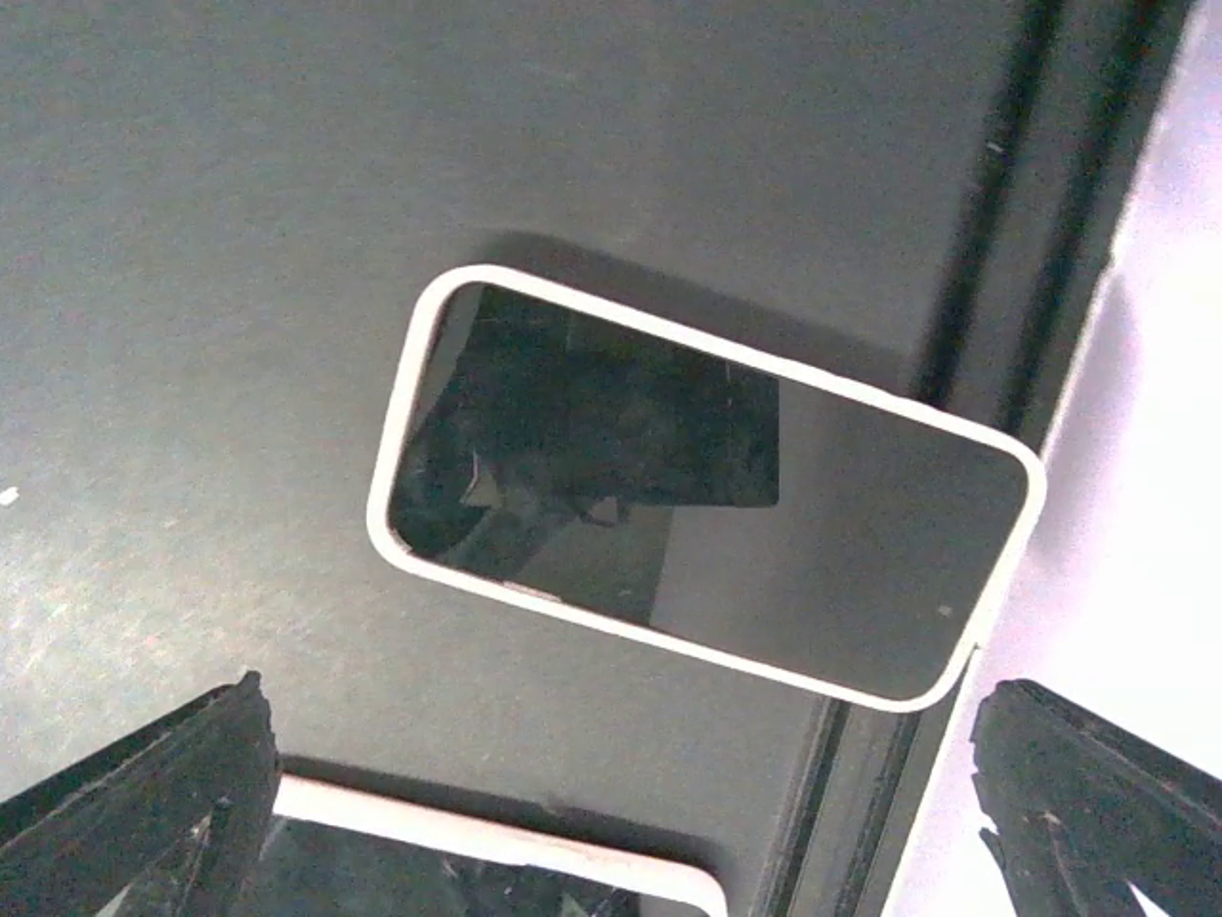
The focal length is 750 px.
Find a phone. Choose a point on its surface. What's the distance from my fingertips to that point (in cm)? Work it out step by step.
Where the fingertips would meet: at (625, 721), depth ≈ 9.6 cm
Phone: at (604, 467), depth ≈ 17.8 cm
Forward = object depth − fingertip depth = 17.8 − 9.6 = 8.2 cm
Right of the fingertips ≈ -0.3 cm
Down from the fingertips ≈ -3.2 cm
Distance = √(forward² + right² + down²) = √(8.2² + (-0.3)² + (-3.2)²) = 8.8 cm
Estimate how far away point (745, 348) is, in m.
0.17
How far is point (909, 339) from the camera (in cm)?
17.9
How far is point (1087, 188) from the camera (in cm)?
18.7
